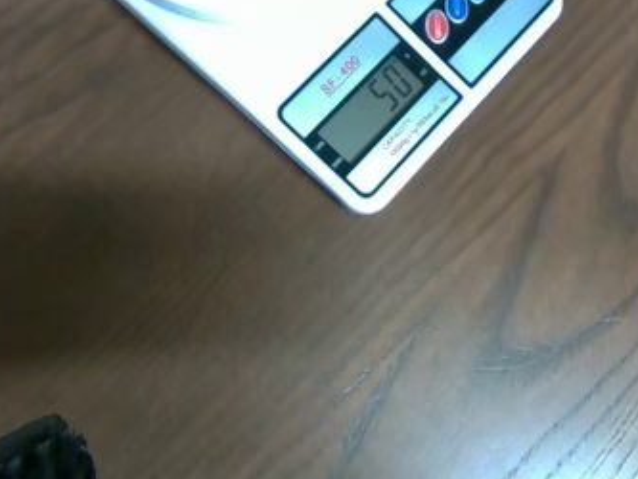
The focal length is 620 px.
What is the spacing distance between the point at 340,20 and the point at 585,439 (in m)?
0.219

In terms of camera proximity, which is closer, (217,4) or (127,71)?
(217,4)

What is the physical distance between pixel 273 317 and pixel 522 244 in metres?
0.120

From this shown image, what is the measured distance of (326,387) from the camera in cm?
27.2

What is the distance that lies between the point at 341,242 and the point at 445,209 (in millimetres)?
51

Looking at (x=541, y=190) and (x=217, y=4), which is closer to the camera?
(x=217, y=4)

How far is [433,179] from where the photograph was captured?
29.0 centimetres

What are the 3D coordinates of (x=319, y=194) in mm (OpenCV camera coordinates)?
(1, -21, 288)

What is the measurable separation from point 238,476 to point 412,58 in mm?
198

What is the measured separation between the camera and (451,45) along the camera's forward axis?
0.932ft

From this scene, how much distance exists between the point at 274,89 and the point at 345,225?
67 millimetres

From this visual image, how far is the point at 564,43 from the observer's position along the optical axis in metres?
0.305

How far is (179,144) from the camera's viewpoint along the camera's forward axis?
11.45 inches

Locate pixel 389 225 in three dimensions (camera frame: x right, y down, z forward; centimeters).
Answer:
(3.3, -0.7, 28.6)

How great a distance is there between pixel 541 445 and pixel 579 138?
0.147 m

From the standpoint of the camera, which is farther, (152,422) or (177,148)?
(177,148)

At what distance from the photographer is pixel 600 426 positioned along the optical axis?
0.271 meters

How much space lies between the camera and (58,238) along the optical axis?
0.282 meters

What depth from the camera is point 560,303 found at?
28.1 cm

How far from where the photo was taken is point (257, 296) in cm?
27.9

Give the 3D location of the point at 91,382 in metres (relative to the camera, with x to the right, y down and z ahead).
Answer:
(-0.094, 0.060, 0.271)
